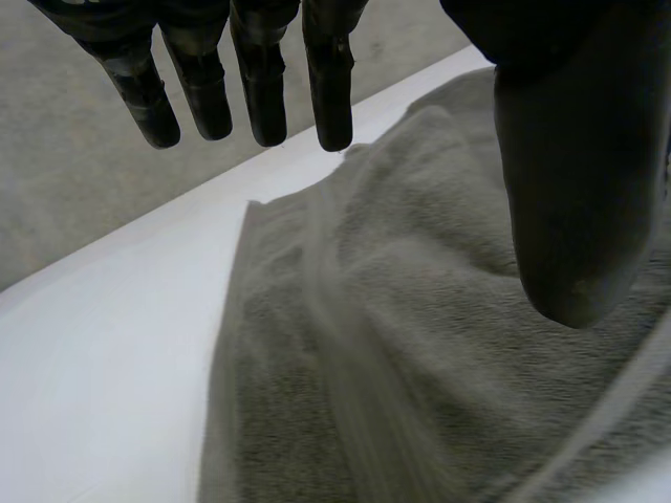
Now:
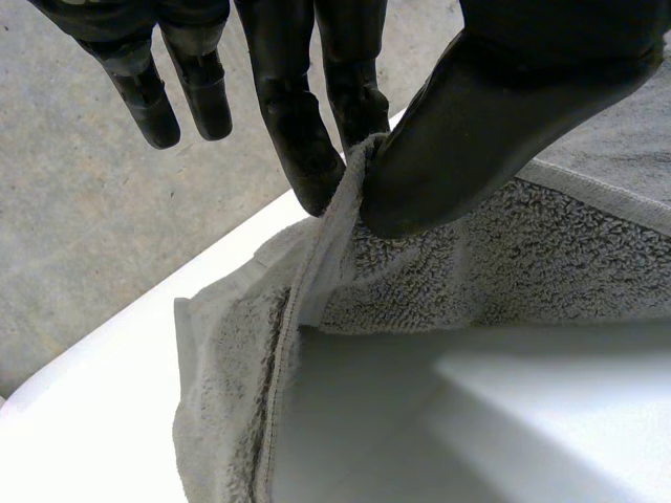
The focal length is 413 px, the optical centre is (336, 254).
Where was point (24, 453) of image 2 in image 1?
[3, 349]
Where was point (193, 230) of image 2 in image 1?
[176, 172]
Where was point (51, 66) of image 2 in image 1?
out of view
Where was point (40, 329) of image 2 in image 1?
[21, 245]
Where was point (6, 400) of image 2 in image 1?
out of view
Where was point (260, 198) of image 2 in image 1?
[243, 151]
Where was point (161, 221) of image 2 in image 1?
[146, 160]
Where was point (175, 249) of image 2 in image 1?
[157, 188]
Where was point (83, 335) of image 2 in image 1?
[61, 256]
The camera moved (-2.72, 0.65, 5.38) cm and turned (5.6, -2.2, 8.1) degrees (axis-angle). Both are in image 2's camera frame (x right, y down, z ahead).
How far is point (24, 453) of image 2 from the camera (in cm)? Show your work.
Match in image 1: (3, 349)
Lens distortion: small
Corrected for the turn = (3, 349) rotated by (-5.6, 2.2, -8.1) degrees = (37, 435)
Parallax in y = 435 - 453 = -18 px
Pixels from centre = 435 - 254 = 181 px
Depth = (focal length · move down - pixels from centre · move ahead) / parallax = (413 · 0.65 - 181 · 5.38) / (-18) = (268.45 - 973.78) / (-18) = -705.33 / (-18) = 39.2 cm
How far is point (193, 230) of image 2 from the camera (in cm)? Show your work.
Match in image 1: (176, 172)
Lens distortion: small
Corrected for the turn = (176, 172) rotated by (-5.6, 2.2, -8.1) degrees = (189, 236)
Parallax in y = 236 - 230 = 6 px, too small to triangulate
Estimated depth ≈ 65.4 cm
